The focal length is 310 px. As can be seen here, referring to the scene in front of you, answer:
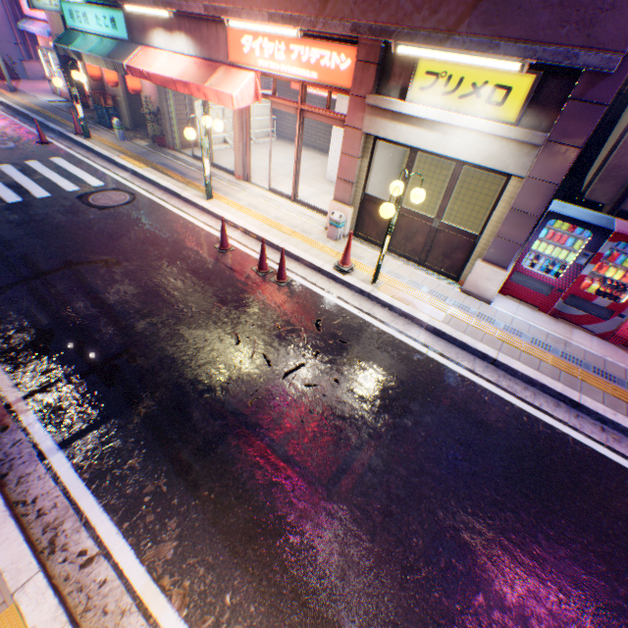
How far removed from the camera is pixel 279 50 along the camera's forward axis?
296 inches

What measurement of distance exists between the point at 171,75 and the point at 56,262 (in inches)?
264

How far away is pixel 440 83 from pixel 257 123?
37.9 ft

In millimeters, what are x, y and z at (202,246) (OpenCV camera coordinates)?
(-2821, -1702, 7953)

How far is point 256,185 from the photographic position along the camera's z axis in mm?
10898

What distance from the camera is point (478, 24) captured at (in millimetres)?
4484

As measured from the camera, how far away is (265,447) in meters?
4.29

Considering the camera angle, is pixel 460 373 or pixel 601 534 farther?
pixel 460 373

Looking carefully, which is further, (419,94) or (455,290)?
(455,290)

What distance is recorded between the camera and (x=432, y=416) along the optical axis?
498cm

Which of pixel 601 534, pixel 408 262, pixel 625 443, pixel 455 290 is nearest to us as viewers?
pixel 601 534

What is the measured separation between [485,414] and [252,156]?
42.7 ft

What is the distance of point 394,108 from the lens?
6387mm

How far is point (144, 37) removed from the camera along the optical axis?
10.1 m

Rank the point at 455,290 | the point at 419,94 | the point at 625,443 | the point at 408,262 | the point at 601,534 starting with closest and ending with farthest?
the point at 601,534 < the point at 625,443 < the point at 419,94 < the point at 455,290 < the point at 408,262

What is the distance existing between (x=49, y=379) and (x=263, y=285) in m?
4.02

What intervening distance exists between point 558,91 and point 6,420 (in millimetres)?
9480

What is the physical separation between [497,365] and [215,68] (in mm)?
10458

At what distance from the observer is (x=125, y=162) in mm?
11148

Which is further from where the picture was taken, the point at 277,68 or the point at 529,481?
the point at 277,68

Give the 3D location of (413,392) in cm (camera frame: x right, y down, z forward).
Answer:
(168, 132, 530)

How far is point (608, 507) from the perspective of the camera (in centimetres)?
423

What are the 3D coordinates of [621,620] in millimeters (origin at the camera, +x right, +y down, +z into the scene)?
(3282, 3271, 3350)
